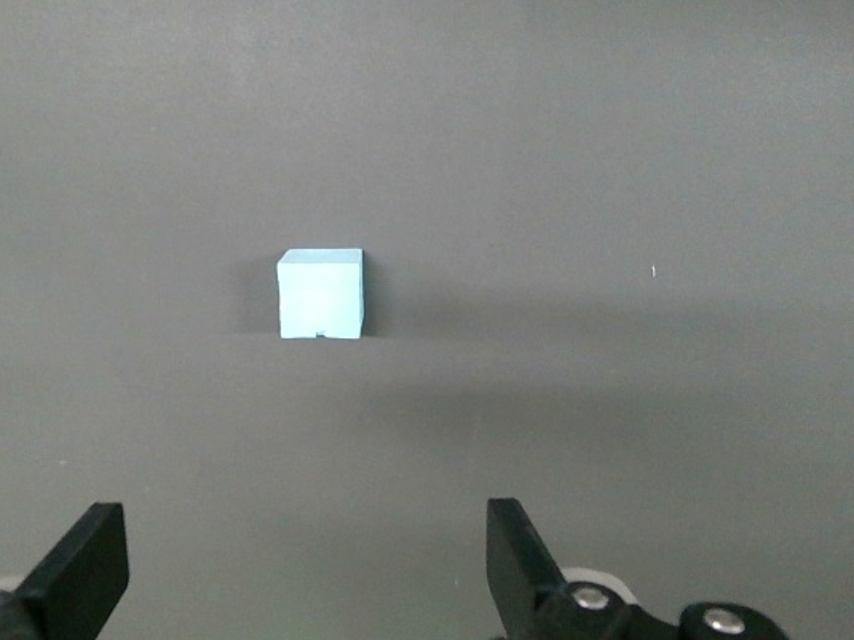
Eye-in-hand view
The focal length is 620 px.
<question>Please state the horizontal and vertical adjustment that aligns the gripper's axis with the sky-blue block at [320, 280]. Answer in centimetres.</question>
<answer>1 to the left, 6 up</answer>
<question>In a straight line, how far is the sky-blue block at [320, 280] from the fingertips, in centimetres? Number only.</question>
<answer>31</answer>
